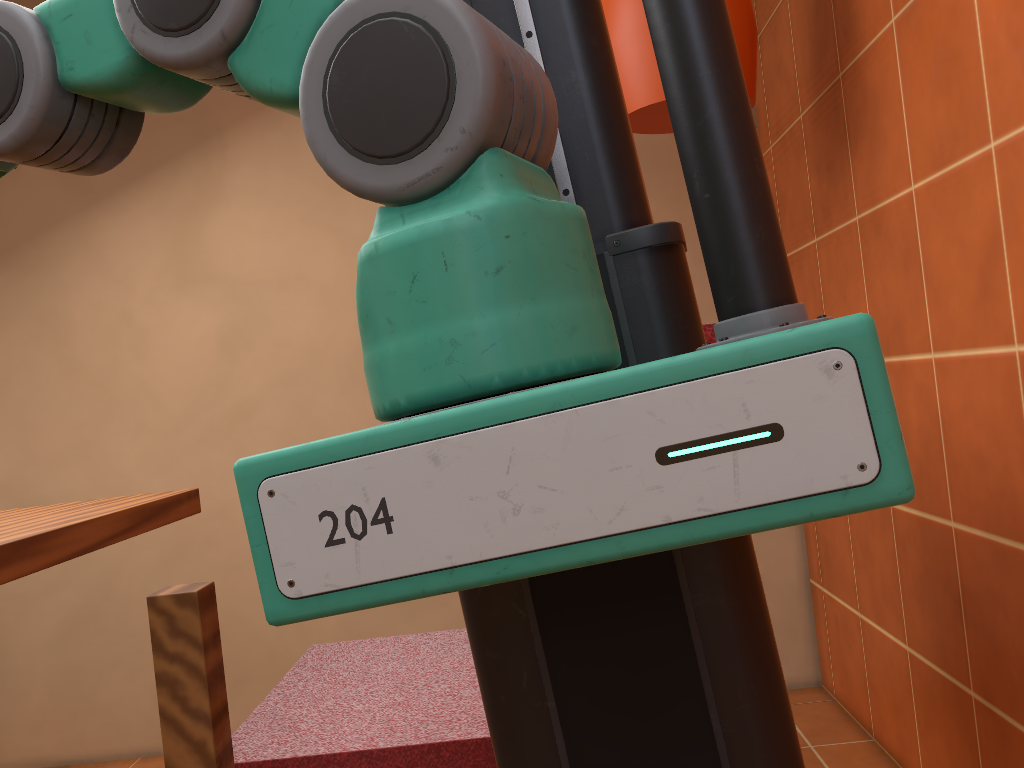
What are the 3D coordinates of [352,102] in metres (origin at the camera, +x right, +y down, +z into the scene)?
(-0.083, -0.146, 0.502)

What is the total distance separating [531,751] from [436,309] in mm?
394

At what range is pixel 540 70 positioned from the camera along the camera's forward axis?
22.30 inches

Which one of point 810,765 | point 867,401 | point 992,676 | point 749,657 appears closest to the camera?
point 867,401

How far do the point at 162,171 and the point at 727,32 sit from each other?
2477 mm

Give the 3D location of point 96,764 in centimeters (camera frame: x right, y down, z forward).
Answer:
(-118.4, 108.4, 275.9)

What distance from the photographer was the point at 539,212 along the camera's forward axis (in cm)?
49.0

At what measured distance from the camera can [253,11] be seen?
21.24 inches

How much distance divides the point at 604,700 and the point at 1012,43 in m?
1.121

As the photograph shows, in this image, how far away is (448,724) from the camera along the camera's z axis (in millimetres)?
1347

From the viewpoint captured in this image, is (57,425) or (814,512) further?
(57,425)

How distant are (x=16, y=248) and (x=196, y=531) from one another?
38.14 inches

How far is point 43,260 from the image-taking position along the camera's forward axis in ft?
9.158

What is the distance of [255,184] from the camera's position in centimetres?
277.6

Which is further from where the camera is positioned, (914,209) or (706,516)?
(914,209)

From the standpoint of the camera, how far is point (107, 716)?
2.778 m

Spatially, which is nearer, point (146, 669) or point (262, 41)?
point (262, 41)

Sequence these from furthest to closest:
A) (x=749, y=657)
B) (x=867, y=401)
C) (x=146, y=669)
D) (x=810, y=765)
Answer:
1. (x=146, y=669)
2. (x=810, y=765)
3. (x=749, y=657)
4. (x=867, y=401)

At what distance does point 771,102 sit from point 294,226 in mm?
1359

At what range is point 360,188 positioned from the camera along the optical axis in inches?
20.00

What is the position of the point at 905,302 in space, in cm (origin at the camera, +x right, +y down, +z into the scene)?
(73.5, -15.2, 180.8)

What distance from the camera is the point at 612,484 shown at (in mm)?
411

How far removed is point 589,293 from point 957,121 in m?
1.257
